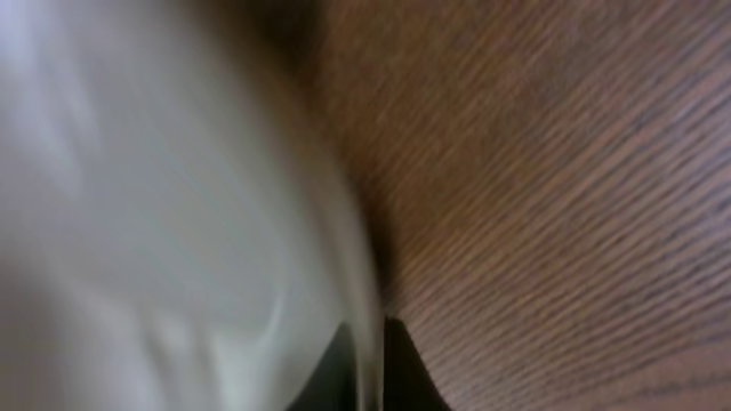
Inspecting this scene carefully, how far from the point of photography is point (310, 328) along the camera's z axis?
12.1cm

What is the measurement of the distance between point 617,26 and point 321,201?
7.9cm

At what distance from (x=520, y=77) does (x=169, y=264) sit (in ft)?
0.416

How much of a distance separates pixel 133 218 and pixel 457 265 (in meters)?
0.113

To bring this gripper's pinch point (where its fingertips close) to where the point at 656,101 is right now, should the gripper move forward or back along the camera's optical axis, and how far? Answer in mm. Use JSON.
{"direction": "back", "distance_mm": 20}

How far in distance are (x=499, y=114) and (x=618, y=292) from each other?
5.1 cm

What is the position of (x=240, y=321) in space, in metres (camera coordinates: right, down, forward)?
(-0.043, 0.042, 0.131)

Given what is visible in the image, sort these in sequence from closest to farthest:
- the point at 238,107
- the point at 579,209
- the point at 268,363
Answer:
the point at 579,209 → the point at 238,107 → the point at 268,363

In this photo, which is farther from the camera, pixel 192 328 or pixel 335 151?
pixel 192 328

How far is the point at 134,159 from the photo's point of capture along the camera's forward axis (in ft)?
0.405

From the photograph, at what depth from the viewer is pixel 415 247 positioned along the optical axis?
0.334 feet

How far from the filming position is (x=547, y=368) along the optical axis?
0.323 ft

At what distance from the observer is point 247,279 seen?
124 millimetres

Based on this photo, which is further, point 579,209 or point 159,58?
point 159,58

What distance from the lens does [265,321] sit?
0.417 ft

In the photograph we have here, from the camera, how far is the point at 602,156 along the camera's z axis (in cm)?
8.0

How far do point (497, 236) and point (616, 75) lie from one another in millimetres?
43

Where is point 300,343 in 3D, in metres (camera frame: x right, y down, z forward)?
(-0.021, 0.047, 0.125)

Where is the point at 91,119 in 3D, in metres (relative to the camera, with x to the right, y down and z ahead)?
(-0.091, -0.029, 0.124)

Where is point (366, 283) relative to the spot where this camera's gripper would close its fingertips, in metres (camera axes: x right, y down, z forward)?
(0.001, -0.011, 0.016)

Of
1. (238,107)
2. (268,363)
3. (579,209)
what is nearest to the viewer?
(579,209)

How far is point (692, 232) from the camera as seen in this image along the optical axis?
79mm

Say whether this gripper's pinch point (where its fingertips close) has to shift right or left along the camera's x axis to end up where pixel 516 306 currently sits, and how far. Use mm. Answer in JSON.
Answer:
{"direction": "right", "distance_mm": 41}

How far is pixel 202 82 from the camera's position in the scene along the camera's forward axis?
108 mm

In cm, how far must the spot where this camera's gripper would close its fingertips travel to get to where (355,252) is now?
2.5

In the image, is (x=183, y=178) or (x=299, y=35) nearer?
(x=299, y=35)

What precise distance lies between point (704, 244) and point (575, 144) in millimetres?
34
